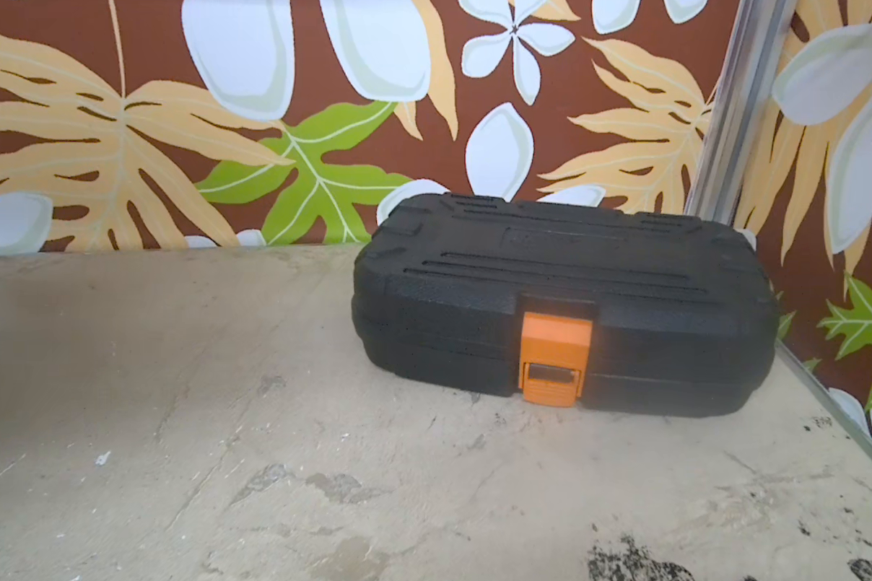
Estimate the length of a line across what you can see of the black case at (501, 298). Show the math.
Real span ≈ 23.2 cm
Edge pixels: (353, 283), (776, 326)
Apparent span = √((776 − 353)² + (326 − 283)²) = 425 px
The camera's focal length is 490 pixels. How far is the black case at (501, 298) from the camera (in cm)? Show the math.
Distance from the camera = focal length × real span / apparent span = 490 × 23.2 / 425 = 26.7 cm
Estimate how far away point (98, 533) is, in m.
0.218
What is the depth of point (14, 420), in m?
0.266
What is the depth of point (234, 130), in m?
0.415
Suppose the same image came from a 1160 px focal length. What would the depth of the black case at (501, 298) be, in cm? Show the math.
Distance from the camera = focal length × real span / apparent span = 1160 × 23.2 / 425 = 63.3 cm
